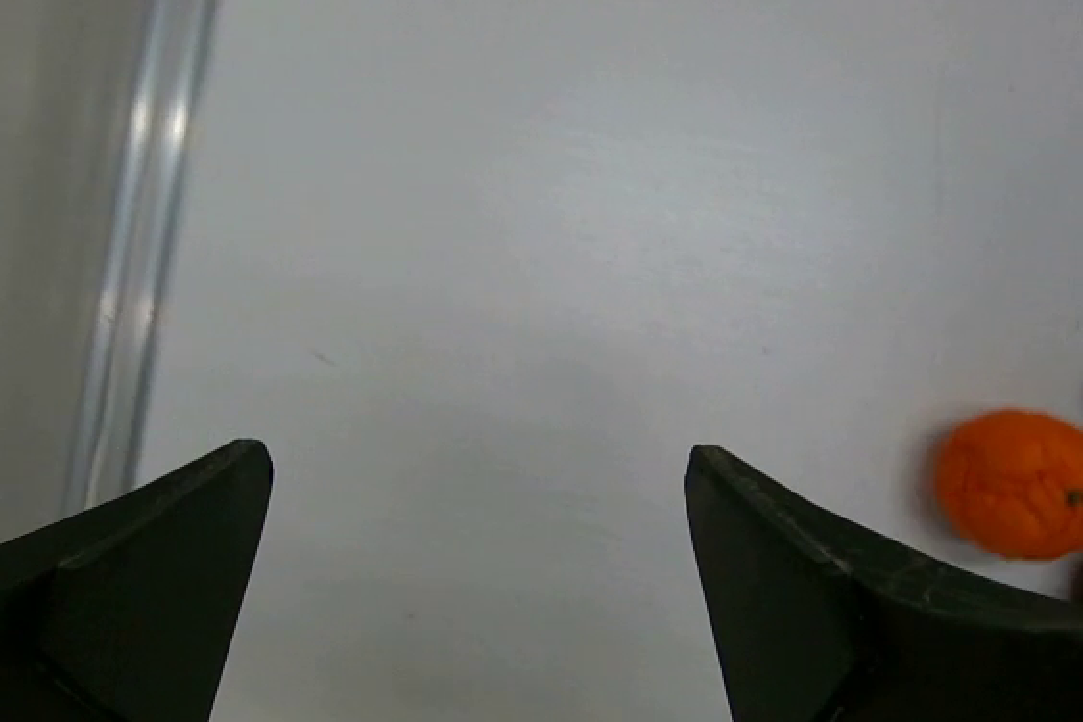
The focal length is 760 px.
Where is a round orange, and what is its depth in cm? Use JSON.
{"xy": [1028, 484], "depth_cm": 30.1}
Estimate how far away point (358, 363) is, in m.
0.384
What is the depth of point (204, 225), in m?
0.393
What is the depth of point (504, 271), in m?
0.378
